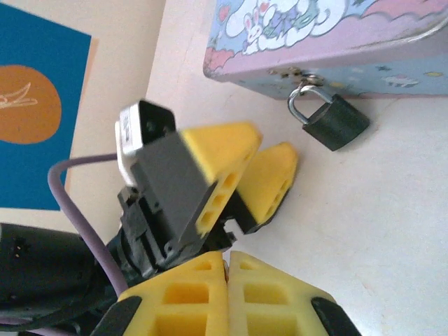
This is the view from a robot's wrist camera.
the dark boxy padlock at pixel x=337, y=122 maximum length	0.050 m
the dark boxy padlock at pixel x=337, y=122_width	0.030 m
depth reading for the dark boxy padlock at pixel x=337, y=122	0.174 m
